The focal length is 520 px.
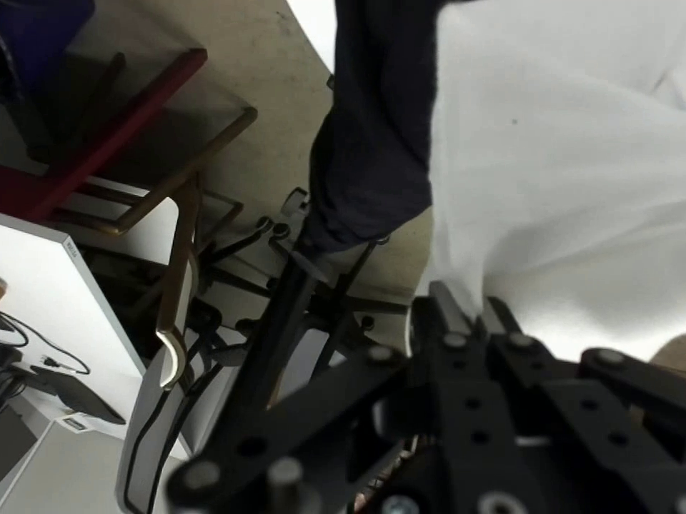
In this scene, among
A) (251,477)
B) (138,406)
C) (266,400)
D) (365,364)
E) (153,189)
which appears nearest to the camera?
(251,477)

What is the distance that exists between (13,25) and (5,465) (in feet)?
5.598

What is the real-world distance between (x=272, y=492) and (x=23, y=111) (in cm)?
213.0

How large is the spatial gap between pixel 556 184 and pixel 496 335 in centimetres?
7.1

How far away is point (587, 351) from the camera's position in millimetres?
122

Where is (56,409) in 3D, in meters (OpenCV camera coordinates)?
(-1.271, 0.680, 2.365)

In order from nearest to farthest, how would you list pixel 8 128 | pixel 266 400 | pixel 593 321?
pixel 593 321 < pixel 266 400 < pixel 8 128

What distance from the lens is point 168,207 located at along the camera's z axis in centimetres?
146.6

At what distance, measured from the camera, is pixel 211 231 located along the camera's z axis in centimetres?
202.5

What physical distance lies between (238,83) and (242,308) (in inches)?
40.64

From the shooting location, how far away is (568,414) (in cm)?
9.5

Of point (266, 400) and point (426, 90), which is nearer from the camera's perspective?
point (426, 90)

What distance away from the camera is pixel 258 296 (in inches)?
92.67

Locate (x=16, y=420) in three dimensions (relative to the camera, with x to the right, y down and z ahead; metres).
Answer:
(-1.260, 0.632, 2.060)

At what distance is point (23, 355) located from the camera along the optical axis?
6.157 ft

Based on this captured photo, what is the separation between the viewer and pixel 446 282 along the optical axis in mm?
174

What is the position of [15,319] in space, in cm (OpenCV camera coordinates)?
(-97.7, 18.7, 159.2)

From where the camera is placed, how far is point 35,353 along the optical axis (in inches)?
71.20

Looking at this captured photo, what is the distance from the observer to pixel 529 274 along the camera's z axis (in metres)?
0.174

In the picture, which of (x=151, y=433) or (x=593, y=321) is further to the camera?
(x=151, y=433)

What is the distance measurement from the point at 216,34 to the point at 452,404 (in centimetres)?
162.0

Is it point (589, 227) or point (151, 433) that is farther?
point (151, 433)

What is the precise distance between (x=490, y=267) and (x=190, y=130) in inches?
71.97
